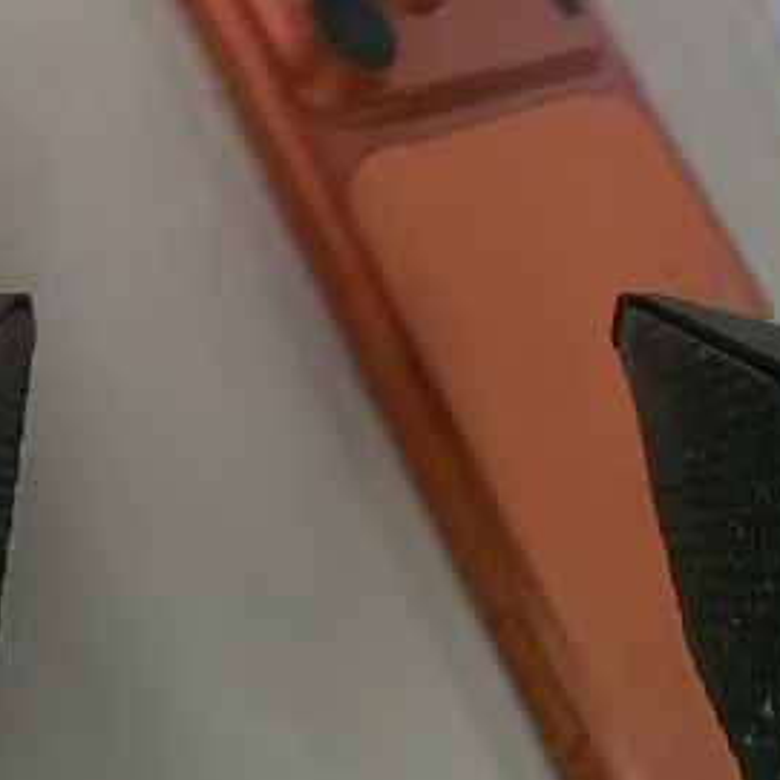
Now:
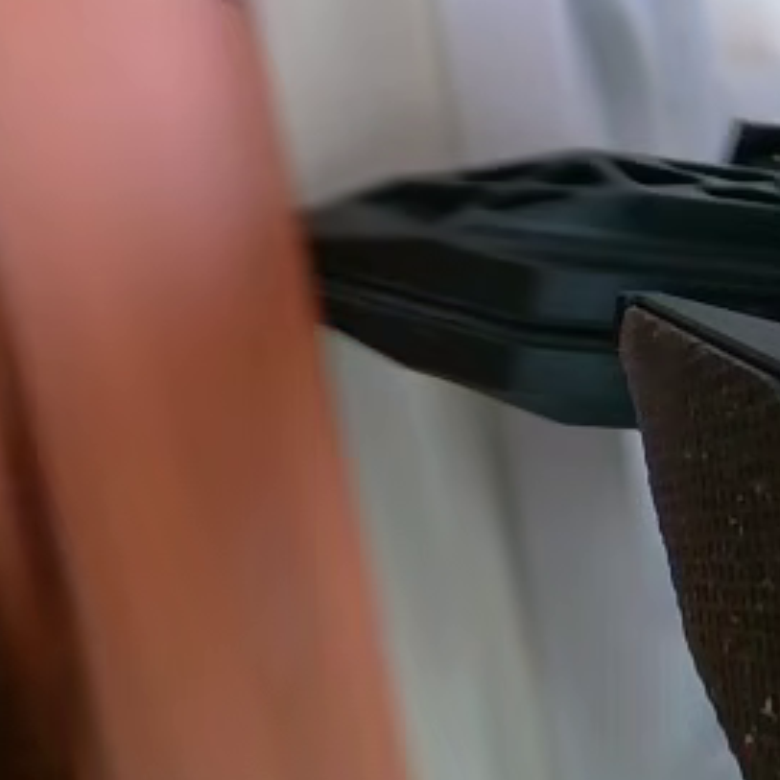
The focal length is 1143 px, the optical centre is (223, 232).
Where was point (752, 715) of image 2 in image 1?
on the gripper
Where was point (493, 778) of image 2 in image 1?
out of view
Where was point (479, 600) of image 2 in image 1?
out of view
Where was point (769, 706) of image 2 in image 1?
on the gripper
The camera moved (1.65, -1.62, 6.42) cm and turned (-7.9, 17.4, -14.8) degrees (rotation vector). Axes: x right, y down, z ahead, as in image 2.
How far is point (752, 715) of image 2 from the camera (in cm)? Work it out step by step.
Same point in image 1: it moves with the camera, so can't triangulate
Depth by eye ≈ 7.8 cm
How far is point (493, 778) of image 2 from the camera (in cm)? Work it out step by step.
Same point in image 1: out of view, so can't triangulate
Depth by eye ≈ 17.0 cm
